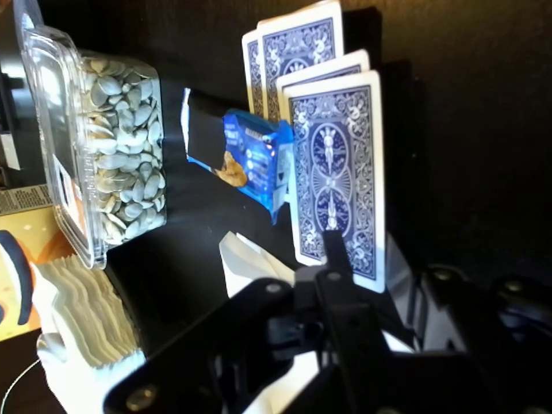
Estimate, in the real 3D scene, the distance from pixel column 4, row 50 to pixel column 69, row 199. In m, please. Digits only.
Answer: 0.742
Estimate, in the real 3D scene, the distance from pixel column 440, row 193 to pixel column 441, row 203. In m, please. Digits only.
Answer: 0.004
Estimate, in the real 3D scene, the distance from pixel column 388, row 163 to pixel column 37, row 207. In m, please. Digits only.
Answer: 0.451
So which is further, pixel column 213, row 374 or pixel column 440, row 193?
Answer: pixel column 440, row 193
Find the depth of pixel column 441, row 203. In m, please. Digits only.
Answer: 0.169
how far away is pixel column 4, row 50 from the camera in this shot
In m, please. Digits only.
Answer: 0.931
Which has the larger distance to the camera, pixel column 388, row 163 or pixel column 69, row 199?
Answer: pixel column 69, row 199
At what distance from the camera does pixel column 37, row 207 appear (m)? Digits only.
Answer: 0.497
